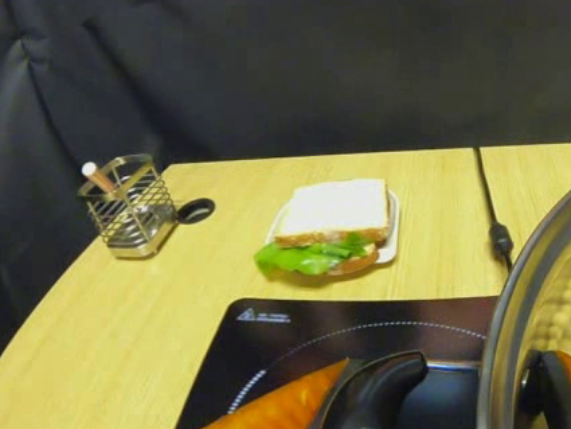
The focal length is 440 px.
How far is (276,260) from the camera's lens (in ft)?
1.318

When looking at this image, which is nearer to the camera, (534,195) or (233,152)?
(534,195)

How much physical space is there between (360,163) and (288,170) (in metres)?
0.108

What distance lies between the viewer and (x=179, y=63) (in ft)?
2.185

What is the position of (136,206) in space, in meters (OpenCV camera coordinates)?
(-0.187, -0.006, 0.505)

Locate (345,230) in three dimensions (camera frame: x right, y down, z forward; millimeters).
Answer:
(56, 17, 392)

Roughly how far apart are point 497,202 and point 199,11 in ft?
1.761

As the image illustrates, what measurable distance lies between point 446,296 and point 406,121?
0.346 meters

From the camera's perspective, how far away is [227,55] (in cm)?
62.3

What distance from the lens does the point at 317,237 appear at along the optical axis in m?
0.402

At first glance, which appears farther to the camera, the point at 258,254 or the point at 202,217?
the point at 202,217

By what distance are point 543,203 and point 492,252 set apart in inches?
4.07

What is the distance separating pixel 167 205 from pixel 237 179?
13.1 cm

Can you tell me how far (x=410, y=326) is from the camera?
0.257 m

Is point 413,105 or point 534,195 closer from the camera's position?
point 534,195

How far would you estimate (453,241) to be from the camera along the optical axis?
1.287ft

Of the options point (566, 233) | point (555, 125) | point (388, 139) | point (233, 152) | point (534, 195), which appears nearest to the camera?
point (566, 233)

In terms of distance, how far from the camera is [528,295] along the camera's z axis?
0.383ft

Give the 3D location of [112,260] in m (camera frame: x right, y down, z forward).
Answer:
(-0.236, 0.071, 0.531)

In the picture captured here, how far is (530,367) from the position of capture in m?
0.116

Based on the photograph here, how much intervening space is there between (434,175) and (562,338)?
393mm

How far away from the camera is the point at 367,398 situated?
112 mm

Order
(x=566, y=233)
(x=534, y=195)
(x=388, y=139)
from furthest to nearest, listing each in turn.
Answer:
1. (x=388, y=139)
2. (x=534, y=195)
3. (x=566, y=233)
